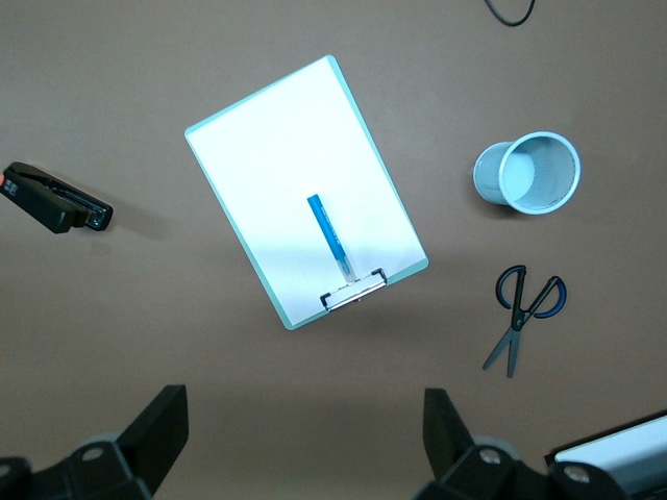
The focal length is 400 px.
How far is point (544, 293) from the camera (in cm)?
55.6
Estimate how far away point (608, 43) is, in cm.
50.7
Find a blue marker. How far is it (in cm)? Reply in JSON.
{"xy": [316, 203], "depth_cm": 53.8}
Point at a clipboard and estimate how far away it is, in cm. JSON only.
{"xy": [295, 143], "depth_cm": 53.5}
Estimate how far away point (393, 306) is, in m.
0.57
